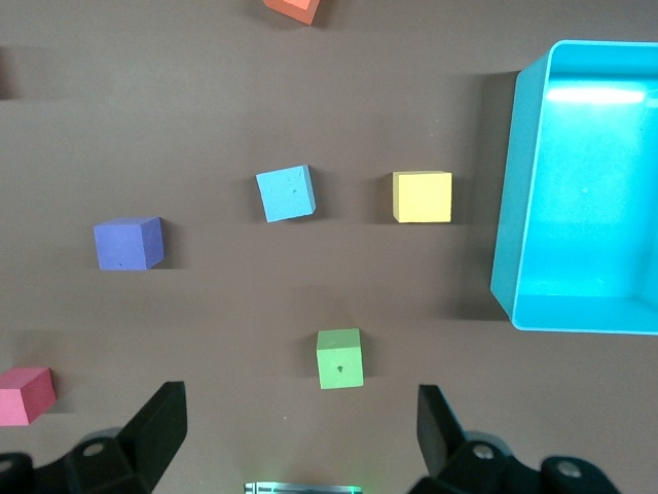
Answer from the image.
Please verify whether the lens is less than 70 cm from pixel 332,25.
yes
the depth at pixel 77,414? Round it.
64 cm
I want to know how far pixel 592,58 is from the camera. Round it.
43 cm
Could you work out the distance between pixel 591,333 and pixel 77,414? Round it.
81 cm
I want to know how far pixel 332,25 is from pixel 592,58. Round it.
30 cm
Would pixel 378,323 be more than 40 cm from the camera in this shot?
yes
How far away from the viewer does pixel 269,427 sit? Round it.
63 cm
